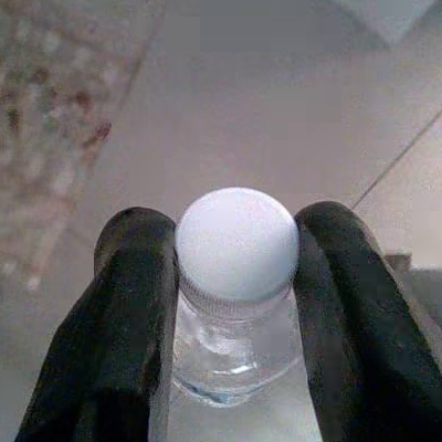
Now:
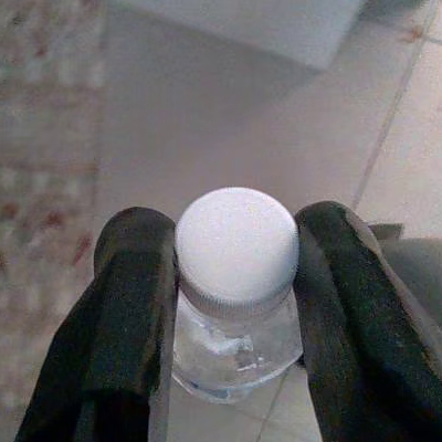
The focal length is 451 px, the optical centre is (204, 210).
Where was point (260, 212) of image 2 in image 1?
moved
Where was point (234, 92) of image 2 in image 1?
[299, 36]
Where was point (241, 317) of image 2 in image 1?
moved
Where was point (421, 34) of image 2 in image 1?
out of view
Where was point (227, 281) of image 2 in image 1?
moved
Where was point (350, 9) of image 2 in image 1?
out of view
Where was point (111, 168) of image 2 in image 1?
[153, 68]
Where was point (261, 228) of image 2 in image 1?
moved
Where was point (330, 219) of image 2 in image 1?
on the gripper
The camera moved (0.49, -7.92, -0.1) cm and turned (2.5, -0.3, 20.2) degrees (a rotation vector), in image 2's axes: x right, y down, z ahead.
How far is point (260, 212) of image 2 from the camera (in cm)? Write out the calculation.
Same point in image 1: it moved, so can't triangulate
Estimated depth ≈ 9.6 cm
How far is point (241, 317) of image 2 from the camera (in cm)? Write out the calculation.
Same point in image 1: it moved, so can't triangulate
Estimated depth ≈ 9.2 cm
